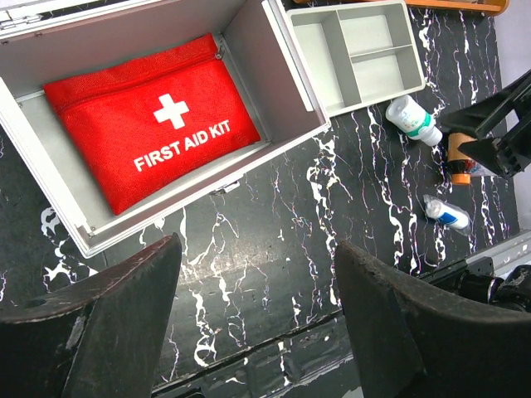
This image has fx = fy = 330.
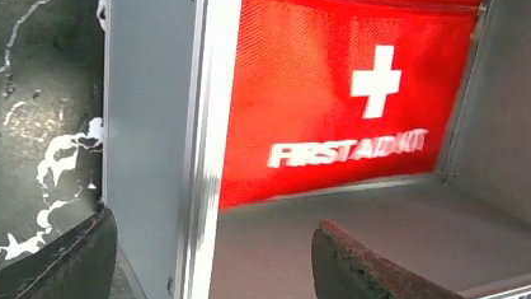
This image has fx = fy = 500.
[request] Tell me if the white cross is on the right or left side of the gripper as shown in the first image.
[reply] left
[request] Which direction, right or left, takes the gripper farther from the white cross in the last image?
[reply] left
